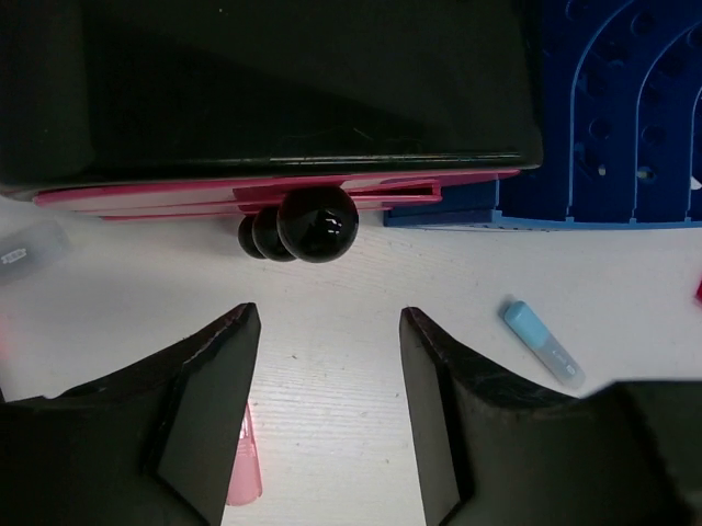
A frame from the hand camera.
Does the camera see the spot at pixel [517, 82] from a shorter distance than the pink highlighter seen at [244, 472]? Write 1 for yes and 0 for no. 1
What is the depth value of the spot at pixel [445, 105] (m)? 0.144 meters
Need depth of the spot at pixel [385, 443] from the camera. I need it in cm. 35.1 centimeters
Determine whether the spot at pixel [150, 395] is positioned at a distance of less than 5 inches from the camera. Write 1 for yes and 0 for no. 1
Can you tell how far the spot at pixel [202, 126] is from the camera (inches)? 4.6 inches
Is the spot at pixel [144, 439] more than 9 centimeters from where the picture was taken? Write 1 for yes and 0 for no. 0
